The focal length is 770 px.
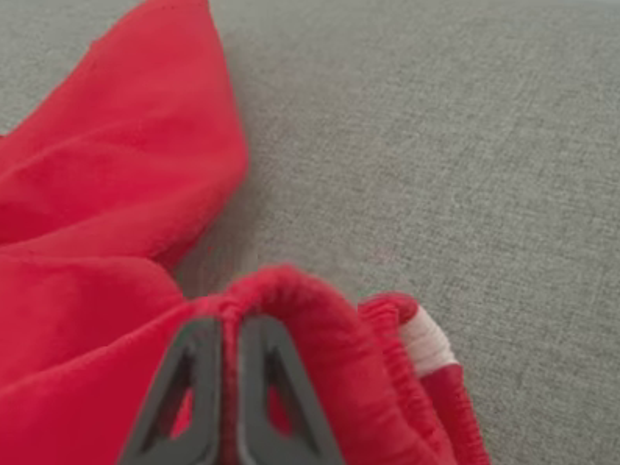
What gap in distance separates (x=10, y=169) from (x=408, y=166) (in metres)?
0.119

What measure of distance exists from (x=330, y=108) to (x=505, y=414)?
131mm

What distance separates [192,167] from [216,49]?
0.207 ft

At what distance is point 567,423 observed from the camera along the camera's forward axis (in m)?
0.177

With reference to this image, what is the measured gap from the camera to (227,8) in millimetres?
339

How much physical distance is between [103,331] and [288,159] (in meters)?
0.112

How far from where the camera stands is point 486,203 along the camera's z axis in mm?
228

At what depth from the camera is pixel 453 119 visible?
25.9 centimetres

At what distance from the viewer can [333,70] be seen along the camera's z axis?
0.948ft

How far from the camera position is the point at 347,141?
257mm

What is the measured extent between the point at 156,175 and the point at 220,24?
5.45 inches

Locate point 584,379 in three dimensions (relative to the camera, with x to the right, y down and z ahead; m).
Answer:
(0.065, 0.035, 0.184)

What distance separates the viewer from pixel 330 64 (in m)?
0.293

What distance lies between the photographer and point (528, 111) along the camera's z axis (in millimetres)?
257

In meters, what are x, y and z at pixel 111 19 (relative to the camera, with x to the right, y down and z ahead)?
(-0.090, -0.097, 0.345)

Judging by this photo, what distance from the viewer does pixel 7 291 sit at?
16.3cm

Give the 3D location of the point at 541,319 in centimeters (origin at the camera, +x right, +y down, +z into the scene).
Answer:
(5.8, 2.2, 19.7)
